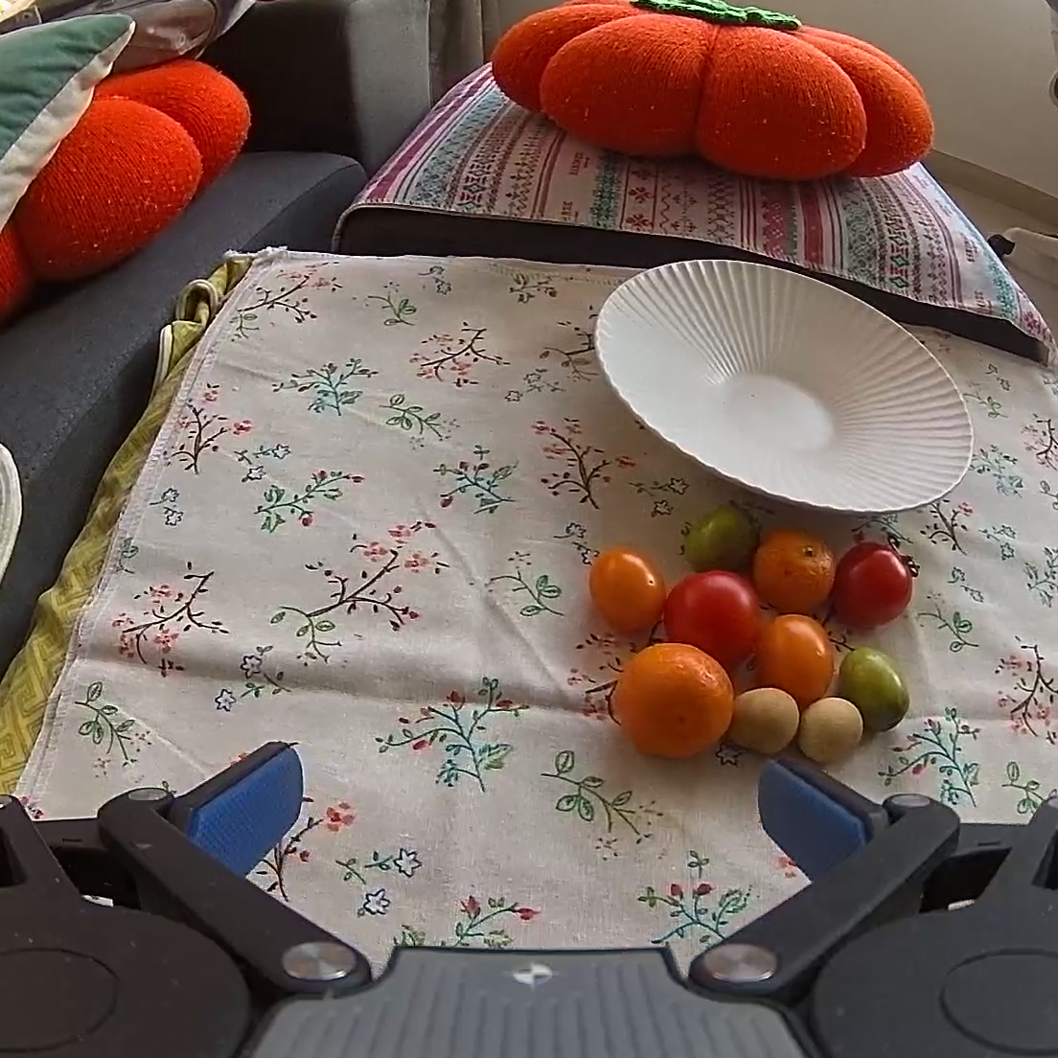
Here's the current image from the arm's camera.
Which would more easily pass through a narrow gap, the orange pumpkin pillow @ <768, 96> or the big orange @ <672, 701>?
A. the orange pumpkin pillow B. the big orange
B.
If the big orange @ <672, 701> rested centered on top of the orange pumpkin pillow @ <768, 96>, would it hide the orange pumpkin pillow @ <768, 96> from a camera looking straight down?
A. no B. yes
A.
